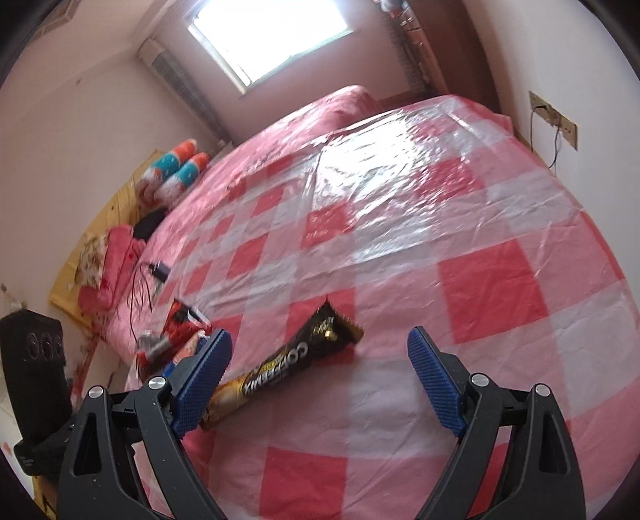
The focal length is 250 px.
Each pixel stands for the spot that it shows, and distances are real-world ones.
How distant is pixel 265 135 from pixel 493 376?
5.458ft

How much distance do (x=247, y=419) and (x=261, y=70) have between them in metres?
3.043

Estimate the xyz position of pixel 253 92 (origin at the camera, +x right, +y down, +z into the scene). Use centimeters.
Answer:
(-76.9, -193.2, 218.8)

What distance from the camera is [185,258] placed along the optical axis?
1.424ft

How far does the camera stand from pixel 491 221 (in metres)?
0.136

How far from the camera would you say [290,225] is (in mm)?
272

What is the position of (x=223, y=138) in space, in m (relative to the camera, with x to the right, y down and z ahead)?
(-1.232, -1.587, 2.624)

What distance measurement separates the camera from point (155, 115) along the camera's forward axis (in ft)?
6.651

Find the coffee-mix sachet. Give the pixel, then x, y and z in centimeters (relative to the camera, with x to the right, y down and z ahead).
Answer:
(287,359), at (-2.1, 5.8, 14.1)

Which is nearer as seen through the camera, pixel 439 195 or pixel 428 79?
pixel 439 195

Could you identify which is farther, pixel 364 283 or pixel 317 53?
pixel 317 53

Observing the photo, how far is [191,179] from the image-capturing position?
188.4cm

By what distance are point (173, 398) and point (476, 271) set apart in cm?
15.9

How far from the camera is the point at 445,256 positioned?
0.143 metres

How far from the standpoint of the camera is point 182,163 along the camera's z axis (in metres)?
1.853

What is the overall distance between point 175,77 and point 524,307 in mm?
3430

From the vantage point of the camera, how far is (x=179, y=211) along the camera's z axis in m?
1.483

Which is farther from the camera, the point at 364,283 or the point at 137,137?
the point at 137,137
